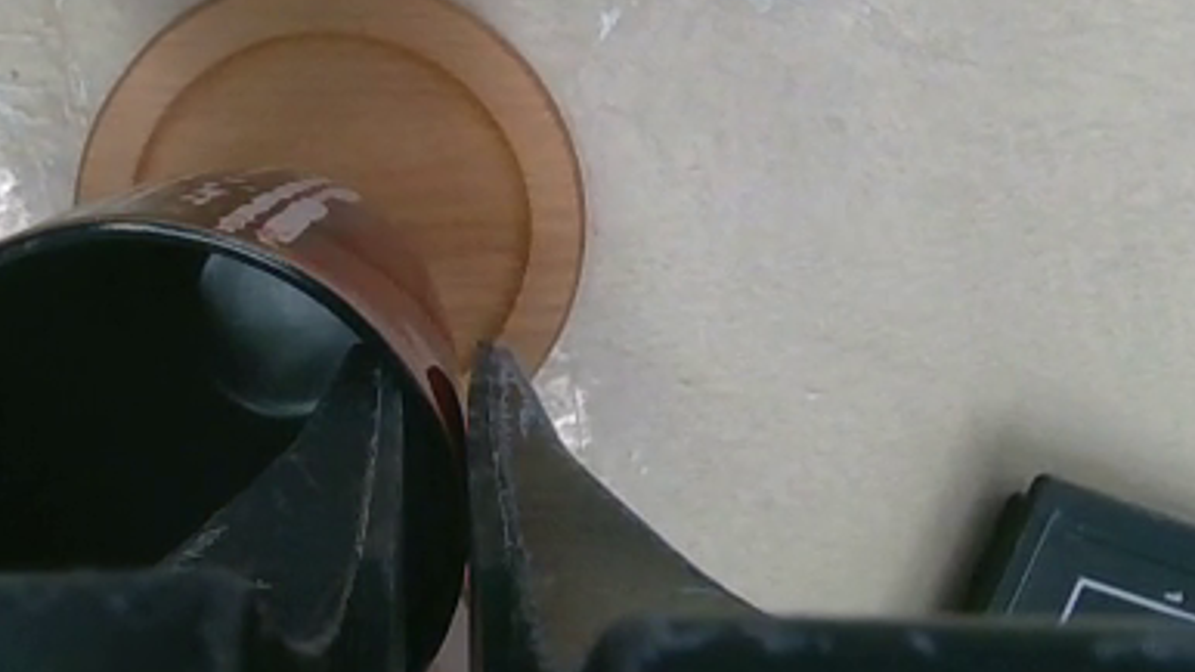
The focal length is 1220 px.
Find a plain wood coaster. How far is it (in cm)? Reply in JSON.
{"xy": [369, 125], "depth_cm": 21.2}
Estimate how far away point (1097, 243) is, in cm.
22.8
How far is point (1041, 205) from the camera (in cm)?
22.6
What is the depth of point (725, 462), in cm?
23.1
